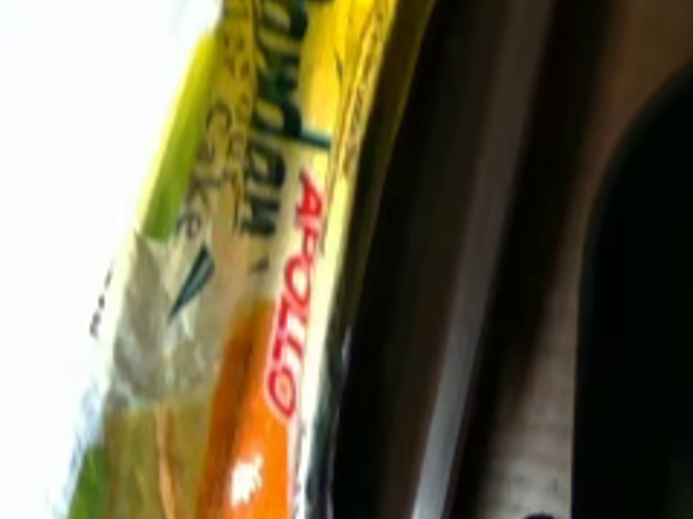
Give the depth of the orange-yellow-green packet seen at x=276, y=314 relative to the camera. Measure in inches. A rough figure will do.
5 inches.
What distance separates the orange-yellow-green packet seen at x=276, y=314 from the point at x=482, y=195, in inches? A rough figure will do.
Straight line: 1 inch.
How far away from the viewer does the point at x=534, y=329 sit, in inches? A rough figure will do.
Roughly 5 inches.
